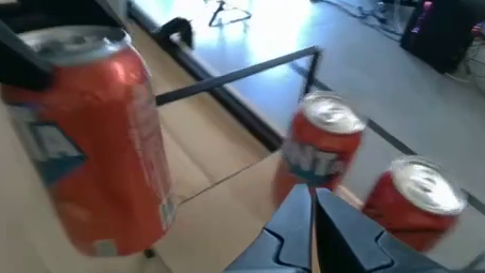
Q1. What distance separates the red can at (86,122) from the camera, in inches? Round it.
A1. Roughly 6 inches

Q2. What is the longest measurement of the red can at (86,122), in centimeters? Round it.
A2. Roughly 12 centimeters

